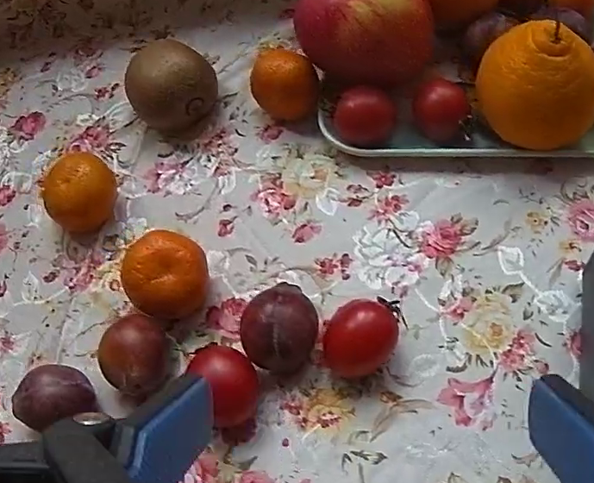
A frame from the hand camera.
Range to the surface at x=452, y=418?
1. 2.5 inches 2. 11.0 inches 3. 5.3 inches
2
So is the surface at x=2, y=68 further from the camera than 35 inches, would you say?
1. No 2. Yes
1
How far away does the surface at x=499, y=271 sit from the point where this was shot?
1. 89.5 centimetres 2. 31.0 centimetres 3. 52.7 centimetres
2
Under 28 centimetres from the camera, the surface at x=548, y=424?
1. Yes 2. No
1
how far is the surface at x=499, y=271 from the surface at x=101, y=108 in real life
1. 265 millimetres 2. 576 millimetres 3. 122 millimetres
1
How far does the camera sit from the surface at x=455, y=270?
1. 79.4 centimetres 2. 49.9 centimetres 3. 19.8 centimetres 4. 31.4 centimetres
4
